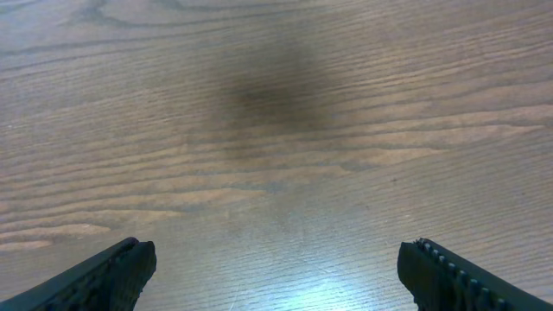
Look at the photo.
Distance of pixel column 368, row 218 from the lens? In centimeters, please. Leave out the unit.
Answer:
27.2
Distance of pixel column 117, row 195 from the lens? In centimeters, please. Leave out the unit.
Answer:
28.6
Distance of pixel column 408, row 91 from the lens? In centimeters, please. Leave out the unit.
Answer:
29.4
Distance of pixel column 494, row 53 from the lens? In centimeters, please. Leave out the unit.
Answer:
29.7
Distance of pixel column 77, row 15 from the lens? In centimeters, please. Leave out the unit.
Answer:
32.6
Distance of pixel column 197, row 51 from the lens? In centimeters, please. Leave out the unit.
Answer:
31.2
